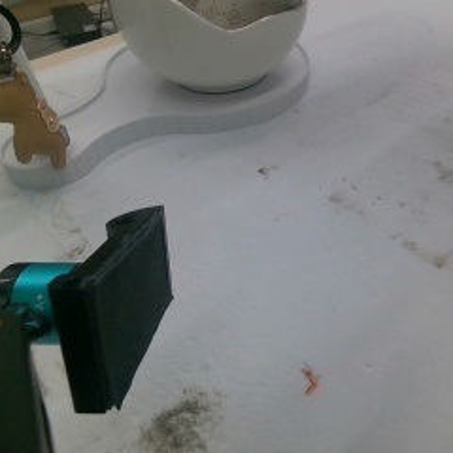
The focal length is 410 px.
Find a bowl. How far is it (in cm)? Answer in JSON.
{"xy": [210, 42], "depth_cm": 25.5}
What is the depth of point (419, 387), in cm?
16.5
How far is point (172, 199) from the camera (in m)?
0.246
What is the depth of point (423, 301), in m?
0.195
